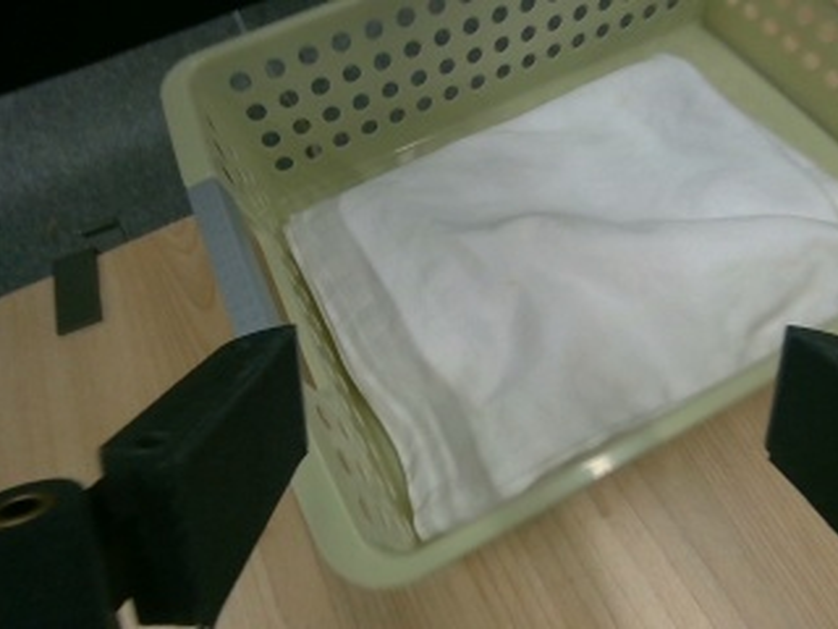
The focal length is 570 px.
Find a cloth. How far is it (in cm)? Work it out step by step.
Position in the image: (574, 266)
Edges: (355, 379), (819, 171)
Apparent size = sqrt((819 - 355)^2 + (379 - 171)^2) = 508 px
Real size: about 22.1 cm
Depth = focal length * real size / apparent size = 570 * 22.1 / 508 = 24.8 cm
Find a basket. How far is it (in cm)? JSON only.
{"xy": [315, 100], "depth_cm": 25.5}
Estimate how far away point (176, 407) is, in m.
0.068
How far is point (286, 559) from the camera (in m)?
0.213
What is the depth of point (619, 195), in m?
0.256
